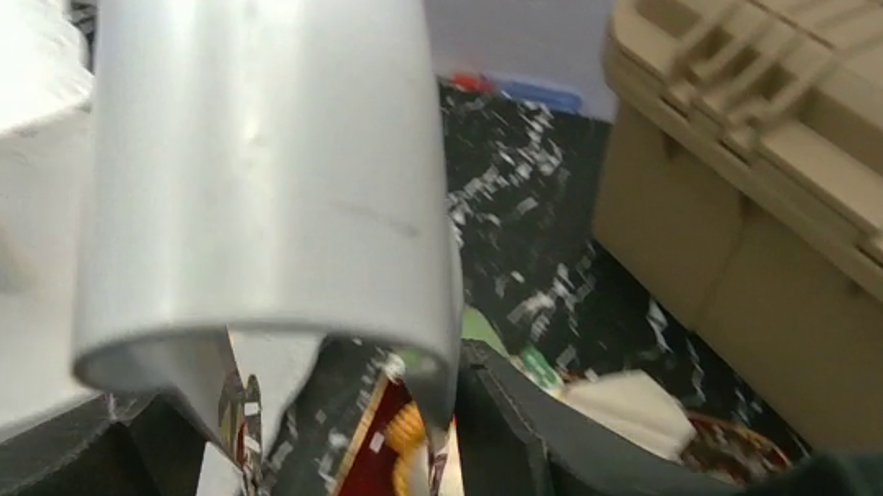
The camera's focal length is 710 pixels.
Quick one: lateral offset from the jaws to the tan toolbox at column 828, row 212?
About 209 mm right, I think.
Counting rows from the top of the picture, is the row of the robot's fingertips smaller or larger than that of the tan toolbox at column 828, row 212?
The row number is larger for the robot's fingertips.
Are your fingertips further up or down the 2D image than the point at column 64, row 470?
In the 2D image, the fingertips appear further up.
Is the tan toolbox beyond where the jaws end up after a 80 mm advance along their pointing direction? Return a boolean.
true
